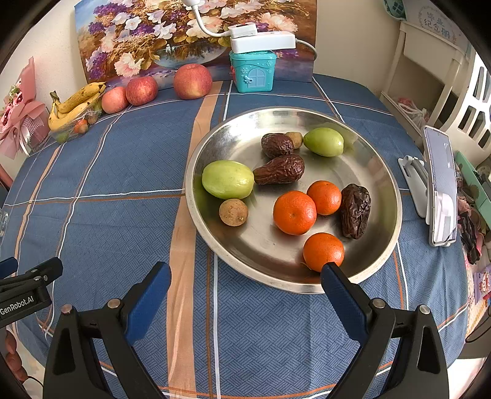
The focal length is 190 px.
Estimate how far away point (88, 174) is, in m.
0.223
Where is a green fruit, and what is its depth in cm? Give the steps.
Pixel: (226, 179)
Opposite edges: (201, 179), (253, 179)
Span in pixels = 253 - 201 = 52 px
True span ~ 4.9 cm
Distance from the camera = focal length * true span / span in pixels = 190 * 4.9 / 52 = 17.9 cm
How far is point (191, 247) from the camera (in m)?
0.167
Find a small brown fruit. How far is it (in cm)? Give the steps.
Pixel: (234, 212)
Opposite edges: (219, 212), (248, 212)
Span in pixels = 248 - 219 = 29 px
True span ~ 2.5 cm
Distance from the camera = focal length * true span / span in pixels = 190 * 2.5 / 29 = 16.4 cm
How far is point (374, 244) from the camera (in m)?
0.145
